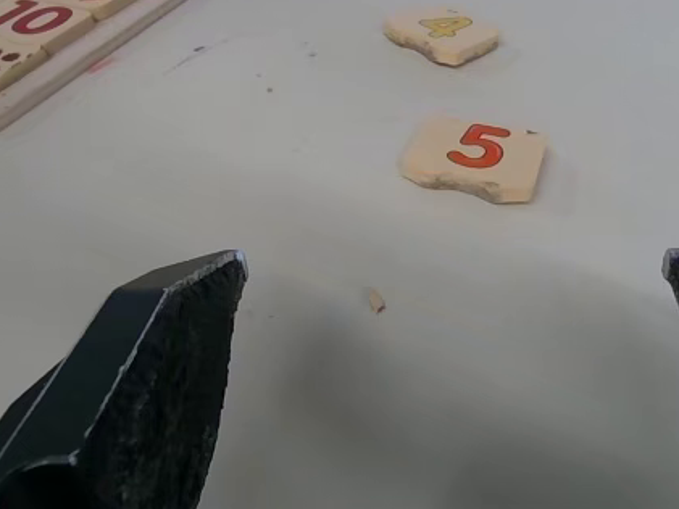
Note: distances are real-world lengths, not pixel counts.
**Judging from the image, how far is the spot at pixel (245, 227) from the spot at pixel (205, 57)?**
8.9cm

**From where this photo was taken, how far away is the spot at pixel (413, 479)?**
10.6cm

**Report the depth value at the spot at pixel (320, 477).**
10.5cm

